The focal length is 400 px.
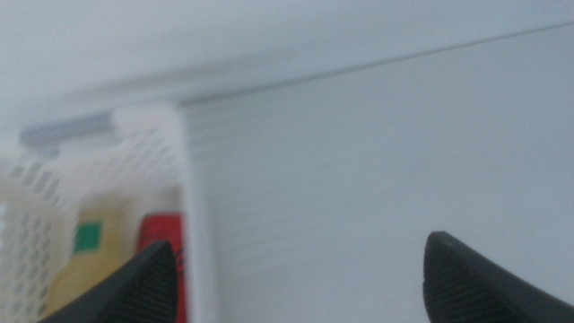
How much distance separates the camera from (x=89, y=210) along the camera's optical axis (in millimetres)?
430

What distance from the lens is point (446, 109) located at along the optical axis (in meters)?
0.48

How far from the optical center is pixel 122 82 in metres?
0.45

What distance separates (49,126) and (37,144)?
0.02 metres

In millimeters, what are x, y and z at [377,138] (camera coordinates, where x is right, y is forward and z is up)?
(99, 469, 29)

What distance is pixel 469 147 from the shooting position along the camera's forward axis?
0.46m

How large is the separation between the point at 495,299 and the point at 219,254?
36.8cm

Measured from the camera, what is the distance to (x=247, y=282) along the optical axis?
411mm

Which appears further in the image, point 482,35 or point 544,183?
point 482,35

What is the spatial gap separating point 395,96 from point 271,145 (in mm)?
161

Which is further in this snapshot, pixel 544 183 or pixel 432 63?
pixel 432 63

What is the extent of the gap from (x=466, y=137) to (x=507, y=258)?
13.7 cm

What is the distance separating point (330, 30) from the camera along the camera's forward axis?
439 mm

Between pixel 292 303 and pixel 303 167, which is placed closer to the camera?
pixel 292 303

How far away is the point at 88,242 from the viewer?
390 millimetres

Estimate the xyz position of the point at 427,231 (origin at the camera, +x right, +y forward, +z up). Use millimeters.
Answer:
(141, 421, -70)

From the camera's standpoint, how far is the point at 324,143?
18.56 inches

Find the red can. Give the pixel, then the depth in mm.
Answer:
[163, 229], 383 mm

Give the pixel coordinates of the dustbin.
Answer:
(194, 206)
